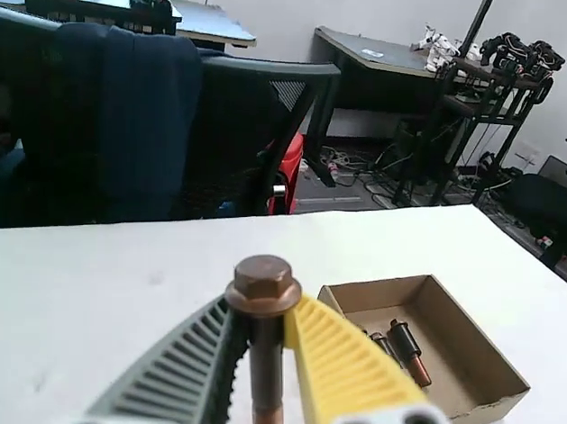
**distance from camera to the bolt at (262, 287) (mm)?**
111

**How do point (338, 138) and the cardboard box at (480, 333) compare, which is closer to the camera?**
cardboard box at (480, 333)

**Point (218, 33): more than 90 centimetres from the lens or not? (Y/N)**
Y.

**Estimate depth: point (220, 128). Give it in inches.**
24.3

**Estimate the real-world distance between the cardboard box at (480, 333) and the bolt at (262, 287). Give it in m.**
0.380

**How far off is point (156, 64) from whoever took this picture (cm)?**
46.1

